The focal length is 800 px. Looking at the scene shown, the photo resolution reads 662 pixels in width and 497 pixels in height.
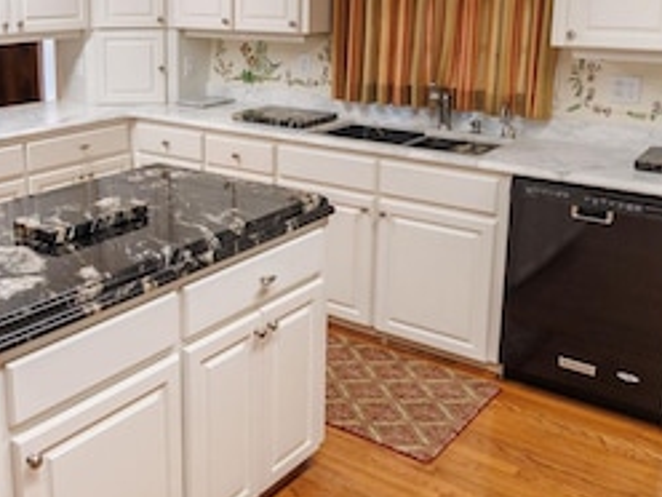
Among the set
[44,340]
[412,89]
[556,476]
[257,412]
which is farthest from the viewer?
[412,89]

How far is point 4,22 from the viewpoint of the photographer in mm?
3774

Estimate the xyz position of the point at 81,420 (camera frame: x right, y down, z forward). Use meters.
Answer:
(-0.57, 0.38, 1.78)

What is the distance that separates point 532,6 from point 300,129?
1.17 m

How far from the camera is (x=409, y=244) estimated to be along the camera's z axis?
11.3 feet

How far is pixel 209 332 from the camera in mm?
2122

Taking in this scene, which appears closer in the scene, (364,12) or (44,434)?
(44,434)

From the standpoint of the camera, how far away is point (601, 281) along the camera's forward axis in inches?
121

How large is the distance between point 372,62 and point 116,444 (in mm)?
2636

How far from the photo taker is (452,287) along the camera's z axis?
3386mm

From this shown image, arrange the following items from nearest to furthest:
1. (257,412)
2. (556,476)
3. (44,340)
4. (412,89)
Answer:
(44,340) < (257,412) < (556,476) < (412,89)

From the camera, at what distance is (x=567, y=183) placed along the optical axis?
3022 mm

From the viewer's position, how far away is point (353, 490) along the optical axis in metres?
2.71

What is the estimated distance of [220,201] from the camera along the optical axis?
2.33 meters

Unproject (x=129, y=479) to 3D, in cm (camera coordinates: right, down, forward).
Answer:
(-50, 56, 196)

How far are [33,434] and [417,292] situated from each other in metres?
2.08

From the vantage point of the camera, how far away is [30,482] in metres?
1.69

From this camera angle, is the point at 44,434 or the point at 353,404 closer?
the point at 44,434

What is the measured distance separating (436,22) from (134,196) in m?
2.03

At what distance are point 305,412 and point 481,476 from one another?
2.07ft

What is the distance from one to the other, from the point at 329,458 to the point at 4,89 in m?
3.81

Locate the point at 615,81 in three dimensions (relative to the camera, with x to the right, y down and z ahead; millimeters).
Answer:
(1184, -725, 3517)

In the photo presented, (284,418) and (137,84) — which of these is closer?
(284,418)
